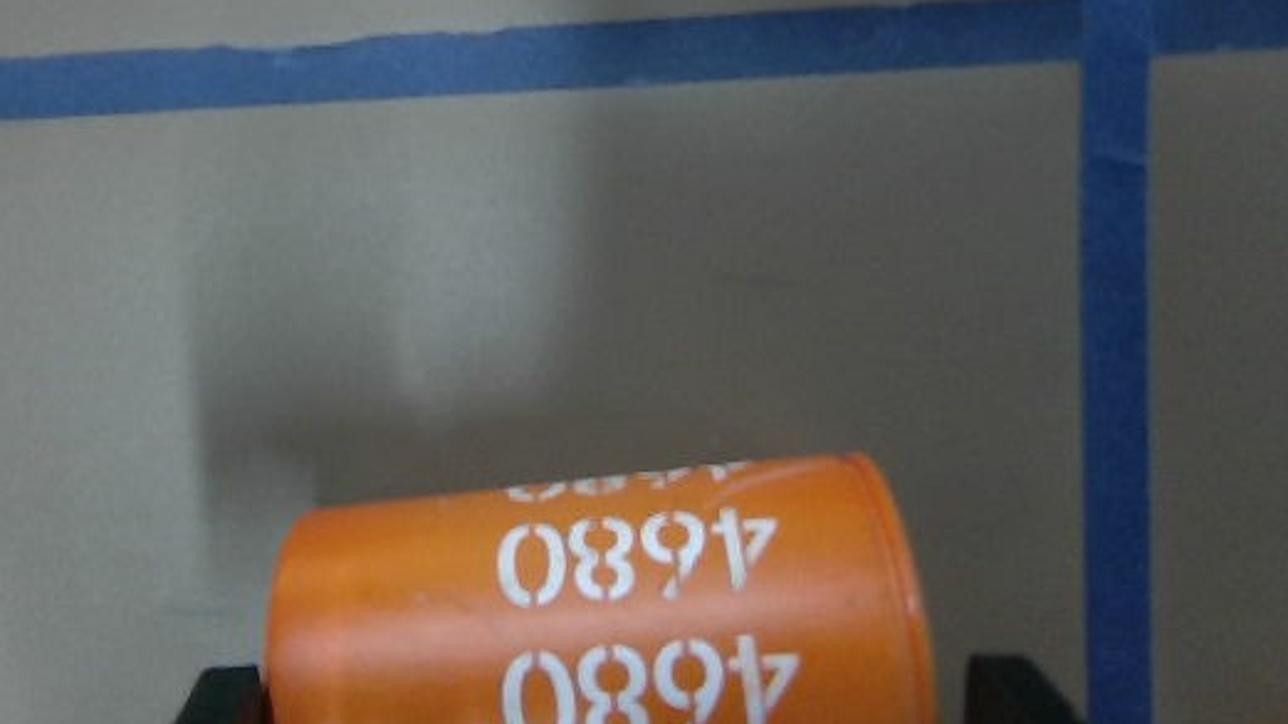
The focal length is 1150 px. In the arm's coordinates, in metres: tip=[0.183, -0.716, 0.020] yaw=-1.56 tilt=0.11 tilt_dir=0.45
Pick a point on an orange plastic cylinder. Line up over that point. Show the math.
Orange plastic cylinder: at (683, 648)
Spot straight below the gripper: (604, 687)
Offset right in the picture ≈ 0.009 m
Offset up in the picture ≈ 0.014 m
Picture right, in the arm's axes = (cos(yaw), sin(yaw)) = (cos(-1.56), sin(-1.56)) = (0.011, -1.000)
Picture up, in the arm's axes = (-sin(yaw), cos(yaw)) = (1.000, 0.011)
Move = offset right × picture right + offset up × picture up = 0.009 × (0.011, -1.000) + 0.014 × (1.000, 0.011) = (0.014, -0.009) m
New position = tip + move = (0.183, -0.716) + (0.014, -0.009) = (0.197, -0.725) m
Length of the move = √(0.014² + (-0.009)²) = 0.017 m
Already lined up (within 0.02 m)? 0.017 < 0.02, so yes
